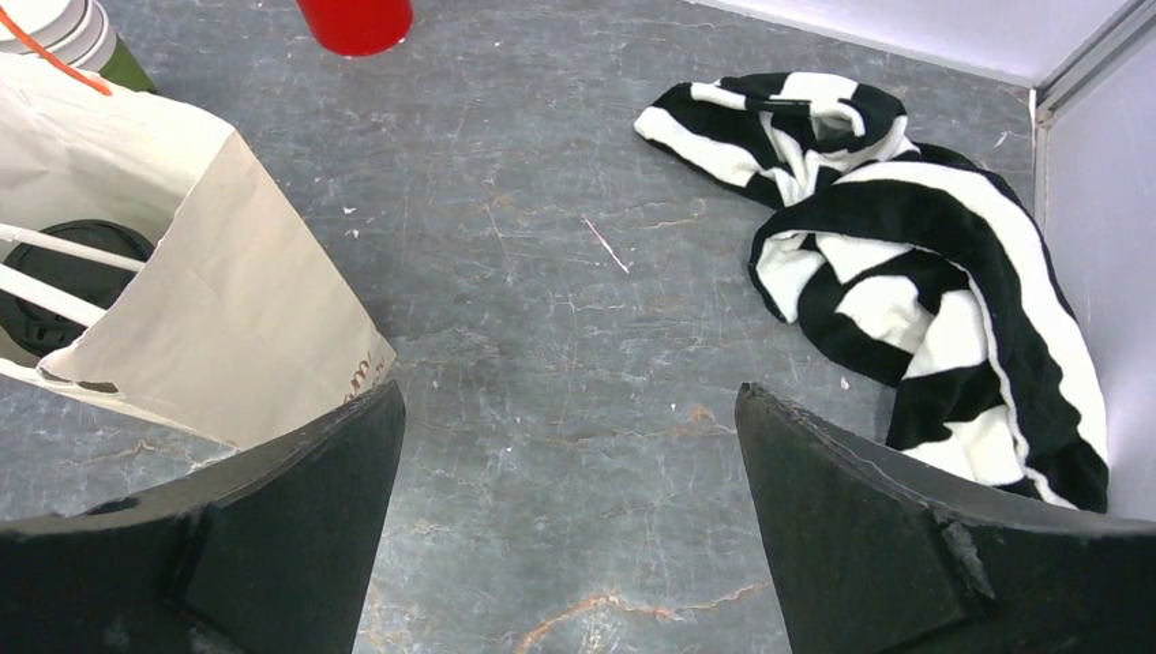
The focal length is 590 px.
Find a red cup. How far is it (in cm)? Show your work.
Location: (359, 27)
Edges: (310, 27), (409, 27)
Apparent span = 409 − 310 = 99 px
Actual span ≈ 9.4 cm
Depth = focal length × actual span ÷ apparent span = 590 × 9.4 ÷ 99 = 56.0 cm
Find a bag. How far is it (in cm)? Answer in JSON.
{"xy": [235, 344], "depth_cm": 27.9}
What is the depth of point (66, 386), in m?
0.21
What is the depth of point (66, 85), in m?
0.25
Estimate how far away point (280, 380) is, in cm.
32.8
